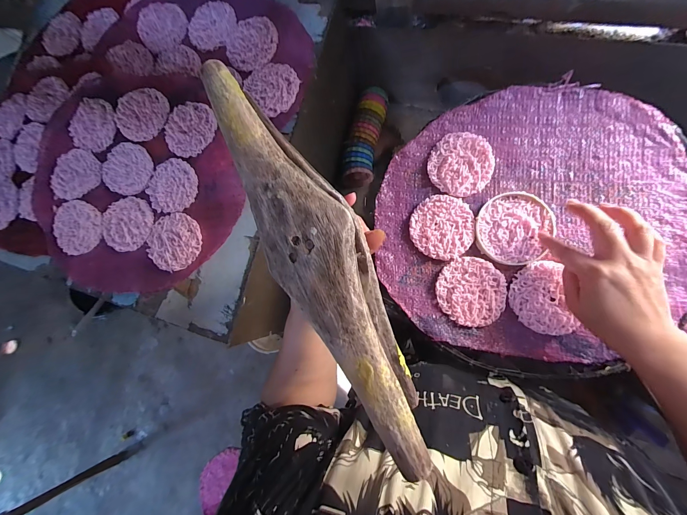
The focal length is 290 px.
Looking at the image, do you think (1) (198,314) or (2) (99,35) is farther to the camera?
(2) (99,35)

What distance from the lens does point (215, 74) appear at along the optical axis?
0.704ft

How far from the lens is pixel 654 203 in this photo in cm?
33.2

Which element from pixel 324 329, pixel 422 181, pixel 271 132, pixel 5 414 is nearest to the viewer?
pixel 324 329

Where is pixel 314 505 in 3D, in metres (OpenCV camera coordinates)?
(-0.019, 0.165, 0.195)

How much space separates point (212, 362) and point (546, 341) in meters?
1.448

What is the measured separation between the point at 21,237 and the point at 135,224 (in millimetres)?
242

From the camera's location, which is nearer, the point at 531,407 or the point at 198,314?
the point at 531,407

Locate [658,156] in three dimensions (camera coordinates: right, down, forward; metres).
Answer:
(0.359, -0.115, 0.335)

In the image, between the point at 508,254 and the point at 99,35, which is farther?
the point at 99,35

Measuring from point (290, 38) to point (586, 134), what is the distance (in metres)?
0.408

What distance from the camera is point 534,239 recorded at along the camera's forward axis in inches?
13.73

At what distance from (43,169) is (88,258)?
6.39 inches

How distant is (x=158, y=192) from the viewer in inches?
16.58

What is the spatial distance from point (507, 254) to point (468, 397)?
0.566ft

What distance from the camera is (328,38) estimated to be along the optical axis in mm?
426

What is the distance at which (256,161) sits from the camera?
20.4cm

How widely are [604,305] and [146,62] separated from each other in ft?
2.211

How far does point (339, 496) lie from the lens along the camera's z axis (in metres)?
0.198

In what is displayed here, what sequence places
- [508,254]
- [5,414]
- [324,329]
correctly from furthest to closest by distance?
[5,414] > [508,254] > [324,329]

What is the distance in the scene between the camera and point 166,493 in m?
1.299

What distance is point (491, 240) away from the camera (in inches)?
14.13

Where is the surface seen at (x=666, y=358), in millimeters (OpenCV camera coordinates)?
(270, 84, 245)
